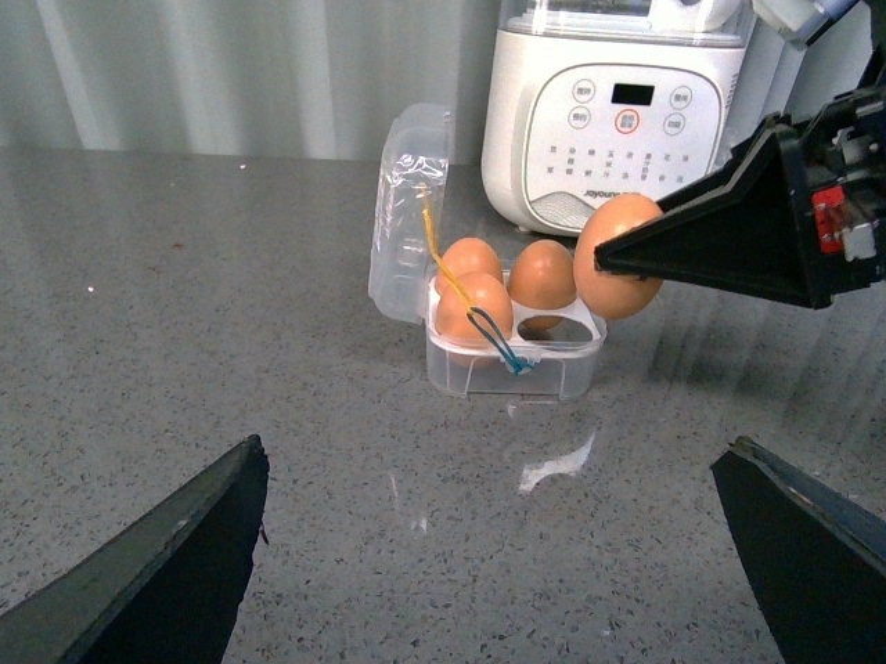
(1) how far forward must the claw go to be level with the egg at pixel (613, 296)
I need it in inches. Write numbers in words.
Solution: six inches
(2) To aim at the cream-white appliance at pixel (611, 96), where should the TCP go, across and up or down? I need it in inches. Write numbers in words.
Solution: five inches right, then one inch up
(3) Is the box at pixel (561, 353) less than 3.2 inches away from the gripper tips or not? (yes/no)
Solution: no
